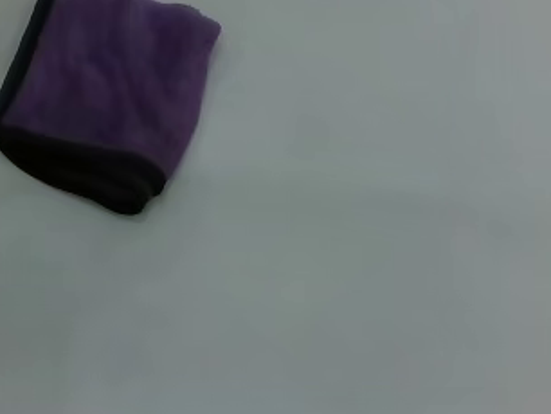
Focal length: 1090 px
Prompt: Camera distance of the spot at (x=519, y=256)? Tell me briefly.
Response: Roughly 56.1 centimeters from the viewpoint.

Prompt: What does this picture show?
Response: A purple cloth with black edging lies on a plain, pale grey surface, with the rest of the surface empty.

Prompt: I'm wondering how far the rag @ (x=108, y=89) is from the spot at (x=119, y=258). Tell me briefly.
Response: Estimated: 9.9 centimeters.

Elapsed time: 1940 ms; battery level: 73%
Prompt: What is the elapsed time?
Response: 1940 ms

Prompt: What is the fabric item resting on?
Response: It is resting on a plain, pale grey surface.

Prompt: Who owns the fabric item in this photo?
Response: I can't tell from the photo who owns it.

